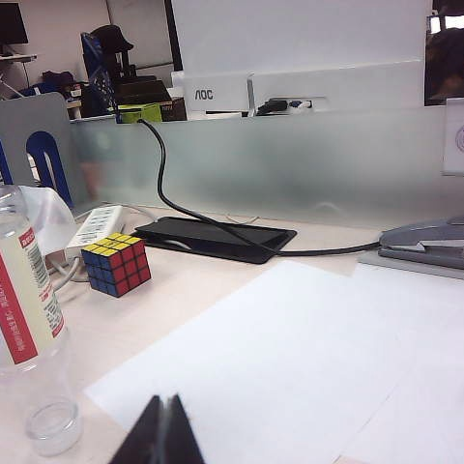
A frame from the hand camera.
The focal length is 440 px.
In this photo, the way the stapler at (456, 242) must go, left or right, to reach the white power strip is left.
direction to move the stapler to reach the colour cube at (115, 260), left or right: left
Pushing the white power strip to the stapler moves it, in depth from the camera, closer
